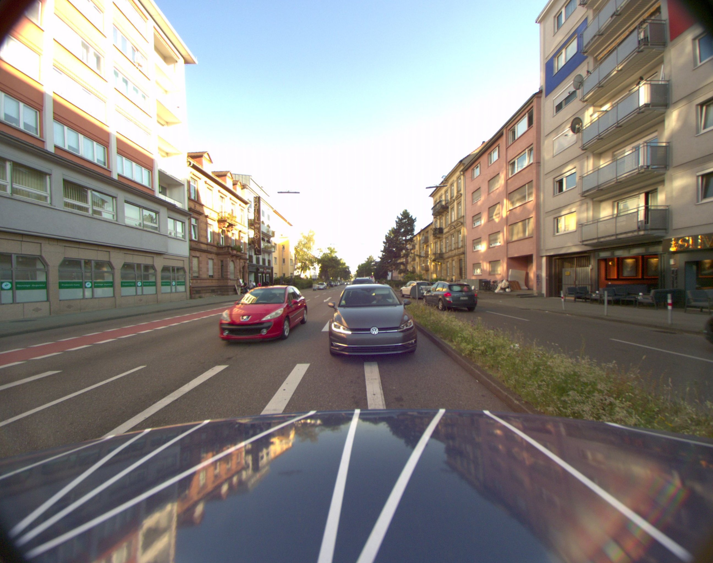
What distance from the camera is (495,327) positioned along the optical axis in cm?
868

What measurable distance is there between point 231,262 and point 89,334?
69.9 feet

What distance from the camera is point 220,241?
2882cm

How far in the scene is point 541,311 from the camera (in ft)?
42.5

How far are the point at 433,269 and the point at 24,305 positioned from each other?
4515 centimetres

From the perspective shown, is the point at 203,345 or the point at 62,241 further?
the point at 62,241

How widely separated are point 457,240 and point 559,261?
1657cm

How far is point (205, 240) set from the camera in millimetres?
26079

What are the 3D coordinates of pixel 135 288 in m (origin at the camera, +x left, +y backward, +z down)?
(15.71, -17.69, 0.28)

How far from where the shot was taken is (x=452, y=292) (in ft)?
37.7

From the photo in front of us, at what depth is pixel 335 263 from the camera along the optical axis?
55.6 metres

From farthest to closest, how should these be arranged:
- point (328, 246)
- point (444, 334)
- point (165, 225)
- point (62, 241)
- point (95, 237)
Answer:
point (328, 246)
point (165, 225)
point (95, 237)
point (62, 241)
point (444, 334)

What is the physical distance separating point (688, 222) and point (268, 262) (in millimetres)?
45517

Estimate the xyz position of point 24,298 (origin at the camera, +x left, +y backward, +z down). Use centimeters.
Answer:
(1570, -1178, 69)

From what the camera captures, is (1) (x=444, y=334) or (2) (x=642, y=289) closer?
(1) (x=444, y=334)

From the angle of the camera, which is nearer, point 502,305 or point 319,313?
point 319,313

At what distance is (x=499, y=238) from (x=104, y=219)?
31.3m

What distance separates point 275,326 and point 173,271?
21370 mm

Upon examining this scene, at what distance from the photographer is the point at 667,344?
6.51m

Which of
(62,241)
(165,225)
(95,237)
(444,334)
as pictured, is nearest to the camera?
(444,334)

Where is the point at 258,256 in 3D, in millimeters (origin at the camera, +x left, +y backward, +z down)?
(16133, -40841, -4507)

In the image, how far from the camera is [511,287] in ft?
73.6

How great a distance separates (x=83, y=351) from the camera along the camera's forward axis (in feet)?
22.5
